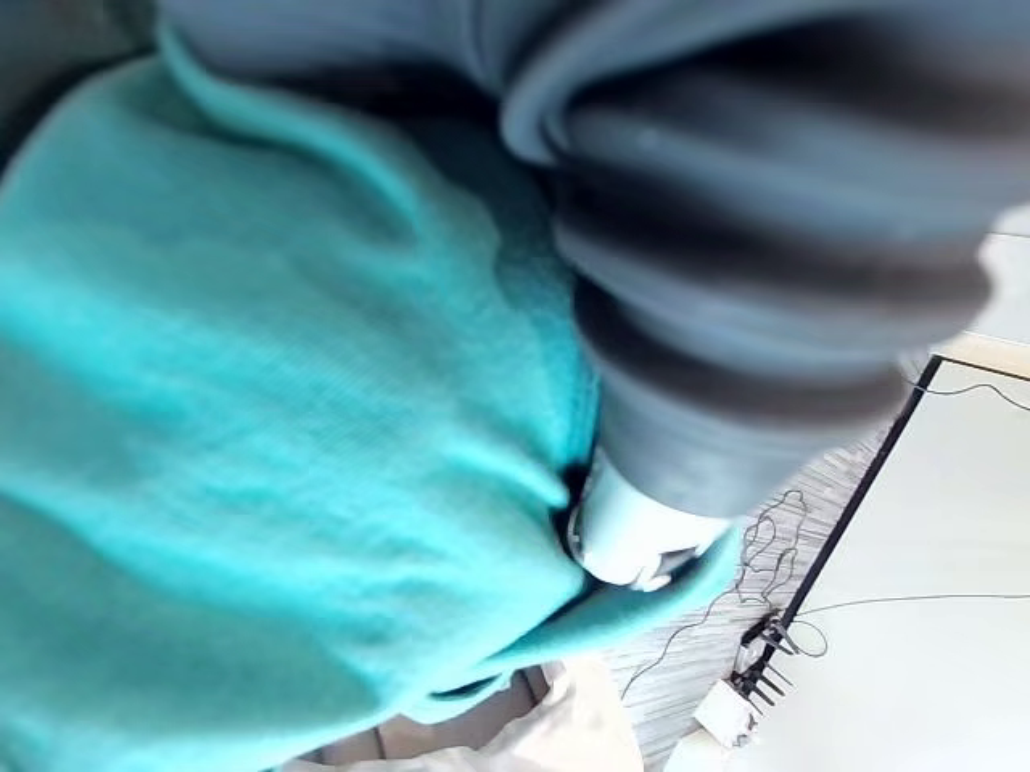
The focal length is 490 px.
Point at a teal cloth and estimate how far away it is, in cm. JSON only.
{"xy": [298, 398], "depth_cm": 5.8}
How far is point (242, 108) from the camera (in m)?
0.06
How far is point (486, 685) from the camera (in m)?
0.12
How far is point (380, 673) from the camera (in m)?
0.07
